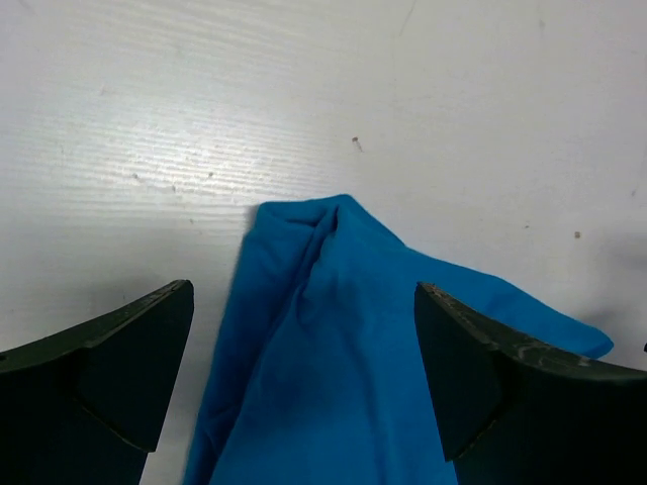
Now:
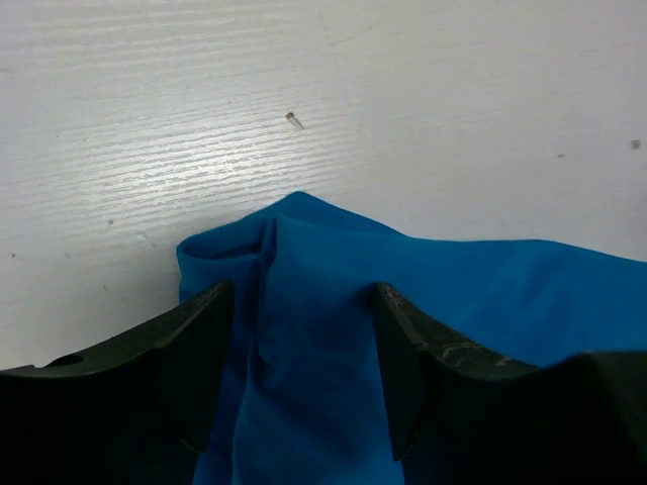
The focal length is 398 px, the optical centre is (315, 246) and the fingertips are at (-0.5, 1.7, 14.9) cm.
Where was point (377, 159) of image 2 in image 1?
[404, 188]
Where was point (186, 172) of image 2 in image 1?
[274, 155]
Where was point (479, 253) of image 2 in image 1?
[460, 275]
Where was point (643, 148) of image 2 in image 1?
[582, 239]
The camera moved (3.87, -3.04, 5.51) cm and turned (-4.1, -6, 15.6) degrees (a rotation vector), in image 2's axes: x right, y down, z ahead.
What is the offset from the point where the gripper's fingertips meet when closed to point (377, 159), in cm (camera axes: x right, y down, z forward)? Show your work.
Match in image 1: (404, 188)
Lens distortion: small
With the camera's turn undone = (404, 188) rotated by (4.1, 6, -15.6) degrees = (426, 128)
Shift in x = 426 − 377 = 49 px
Pixels from centre = 426 − 315 = 111 px
Depth = (focal length × move right − pixels from centre × move ahead) ÷ shift = (398 × 3.87 − 111 × 5.51) ÷ 49 = (1540.26 − 611.61) ÷ 49 = 928.65 ÷ 49 = 19.0 cm
Right of the camera = (x − centre x) × depth ÷ focal length = (377 − 315) × 19.0 ÷ 398 = 3.0 cm
Down from the camera = (y − centre y) × depth ÷ focal length = (159 − 246) × 19.0 ÷ 398 = -4.2 cm
From the fingertips = (right, down, depth) − fingertips = (3.0, -4.2, 19.0) − (-0.5, 1.7, 14.9) = (3.5, -5.9, 4.1) cm
Would the fingertips close on that exact spot? no
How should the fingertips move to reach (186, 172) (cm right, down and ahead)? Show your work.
Match in image 1: (274, 155)
Lens distortion: small
With the camera's turn undone = (274, 155) rotated by (4.1, 6, -15.6) degrees = (288, 135)
Shift in x = 288 − 186 = 102 px
Pixels from centre = 288 − 315 = -27 px
Depth = (focal length × move right − pixels from centre × move ahead) ÷ shift = (398 × 3.87 − (-27) × 5.51) ÷ 102 = (1540.26 − (-148.77)) ÷ 102 = 1689.03 ÷ 102 = 16.6 cm
Right of the camera = (x − centre x) × depth ÷ focal length = (186 − 315) × 16.6 ÷ 398 = -5.4 cm
Down from the camera = (y − centre y) × depth ÷ focal length = (172 − 246) × 16.6 ÷ 398 = -3.1 cm
From the fingertips = (right, down, depth) − fingertips = (-5.4, -3.1, 16.6) − (-0.5, 1.7, 14.9) = (-4.9, -4.8, 1.7) cm
Would the fingertips close on that exact spot? no
